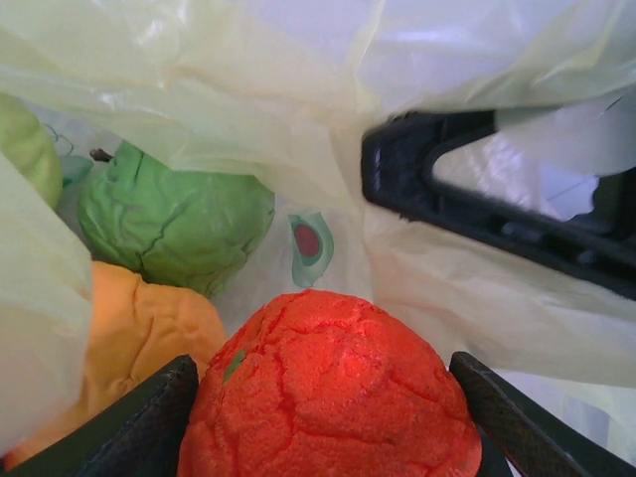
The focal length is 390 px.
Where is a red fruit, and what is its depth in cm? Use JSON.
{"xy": [328, 389], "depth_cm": 7.3}
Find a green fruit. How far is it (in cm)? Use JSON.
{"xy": [174, 224], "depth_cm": 12.4}
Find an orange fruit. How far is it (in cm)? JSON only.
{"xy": [140, 329], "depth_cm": 10.6}
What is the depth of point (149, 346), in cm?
10.6
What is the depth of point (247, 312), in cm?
18.1
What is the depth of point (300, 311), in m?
0.090
